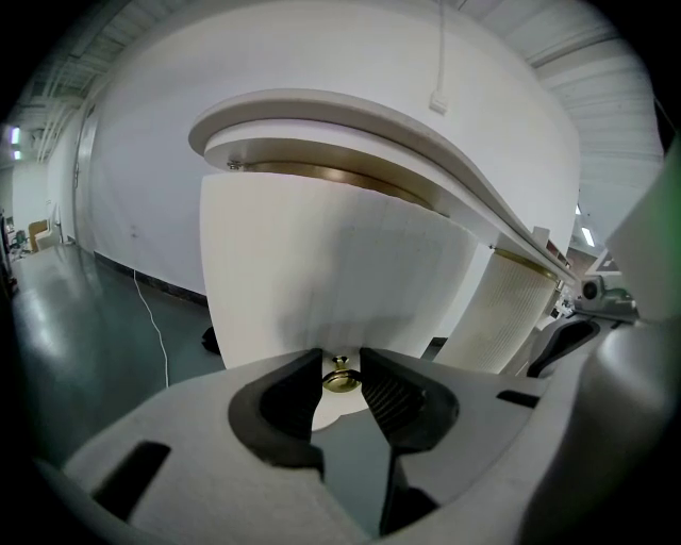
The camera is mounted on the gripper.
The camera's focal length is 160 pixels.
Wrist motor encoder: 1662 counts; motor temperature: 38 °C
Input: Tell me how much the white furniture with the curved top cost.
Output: Can't tell from the photo.
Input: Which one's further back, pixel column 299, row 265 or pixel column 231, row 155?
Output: Pixel column 231, row 155
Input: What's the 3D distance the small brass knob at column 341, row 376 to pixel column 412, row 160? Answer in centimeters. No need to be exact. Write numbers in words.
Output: Eighteen centimetres
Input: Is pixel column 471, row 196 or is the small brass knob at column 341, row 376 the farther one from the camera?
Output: Pixel column 471, row 196
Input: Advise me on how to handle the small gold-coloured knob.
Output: Grip it firmly and pull gently.
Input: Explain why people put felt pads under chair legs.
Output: Felt pads help keep chair legs from scratching the floor and make them quieter to move.
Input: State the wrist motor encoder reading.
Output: 1662 counts
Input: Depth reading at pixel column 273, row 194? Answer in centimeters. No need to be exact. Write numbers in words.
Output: Eight centimetres
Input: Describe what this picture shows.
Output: A fisheye view shows a gripper with black fingers at a gold-coloured knob on white furniture with a curved top, in a room with white walls and a dark, shiny floor.
